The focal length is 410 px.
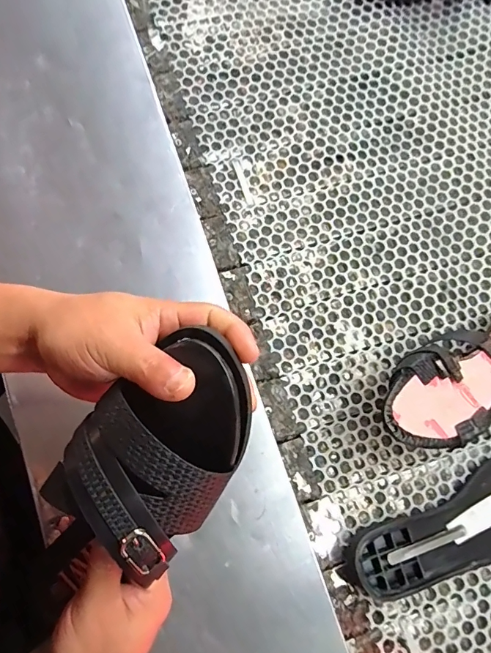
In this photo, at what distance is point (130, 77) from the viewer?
0.49m

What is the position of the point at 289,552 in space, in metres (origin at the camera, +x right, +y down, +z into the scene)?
(0.038, 0.214, 0.374)

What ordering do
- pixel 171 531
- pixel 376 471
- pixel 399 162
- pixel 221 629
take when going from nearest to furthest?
pixel 171 531 < pixel 221 629 < pixel 376 471 < pixel 399 162

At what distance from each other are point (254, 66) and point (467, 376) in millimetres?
436

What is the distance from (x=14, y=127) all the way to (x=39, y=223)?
4.85 inches

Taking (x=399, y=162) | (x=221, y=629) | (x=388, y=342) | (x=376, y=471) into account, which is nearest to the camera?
(x=221, y=629)

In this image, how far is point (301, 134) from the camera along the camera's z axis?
536 mm

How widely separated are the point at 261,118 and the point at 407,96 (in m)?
0.18

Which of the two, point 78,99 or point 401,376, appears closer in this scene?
point 401,376

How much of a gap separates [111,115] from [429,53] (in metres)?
0.41

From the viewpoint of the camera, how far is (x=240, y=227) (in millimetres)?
491

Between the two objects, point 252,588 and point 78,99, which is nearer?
point 252,588

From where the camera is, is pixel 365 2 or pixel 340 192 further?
pixel 365 2

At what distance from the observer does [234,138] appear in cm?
52.3

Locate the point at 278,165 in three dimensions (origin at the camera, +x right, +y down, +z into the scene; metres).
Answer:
(0.031, -0.183, 0.522)

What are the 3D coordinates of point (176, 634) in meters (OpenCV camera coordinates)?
(-0.063, 0.278, 0.334)

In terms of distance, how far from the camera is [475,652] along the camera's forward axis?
400 mm

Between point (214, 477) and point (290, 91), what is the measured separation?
496 millimetres

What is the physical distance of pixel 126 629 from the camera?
0.24 meters

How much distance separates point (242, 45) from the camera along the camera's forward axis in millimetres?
558

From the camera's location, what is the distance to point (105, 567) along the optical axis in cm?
24.3

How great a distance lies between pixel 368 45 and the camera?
23.22 inches

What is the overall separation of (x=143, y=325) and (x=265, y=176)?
13.07 inches
